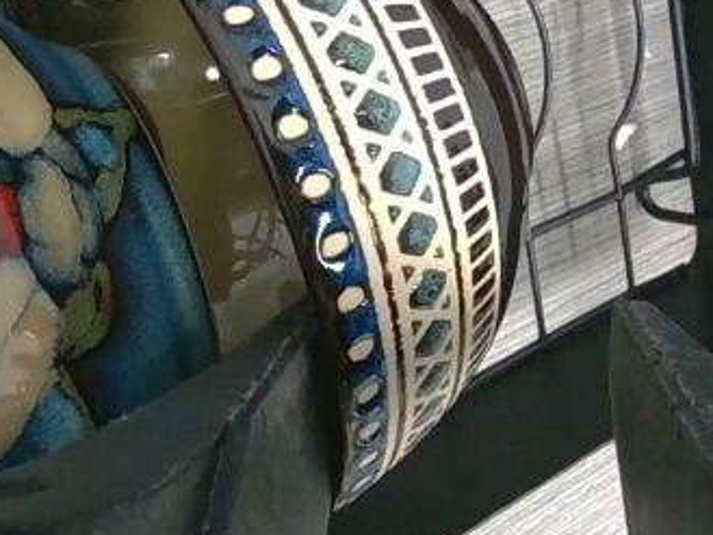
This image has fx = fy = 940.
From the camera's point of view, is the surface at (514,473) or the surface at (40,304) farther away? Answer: The surface at (514,473).
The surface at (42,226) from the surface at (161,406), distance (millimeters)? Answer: About 23 mm.
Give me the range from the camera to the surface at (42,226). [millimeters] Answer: About 103 mm.
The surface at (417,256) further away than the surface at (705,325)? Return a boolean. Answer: False
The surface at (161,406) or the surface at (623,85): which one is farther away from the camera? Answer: The surface at (623,85).
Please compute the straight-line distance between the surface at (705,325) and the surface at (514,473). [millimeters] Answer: About 74 mm.
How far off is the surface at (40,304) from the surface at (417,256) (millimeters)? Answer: About 45 mm.
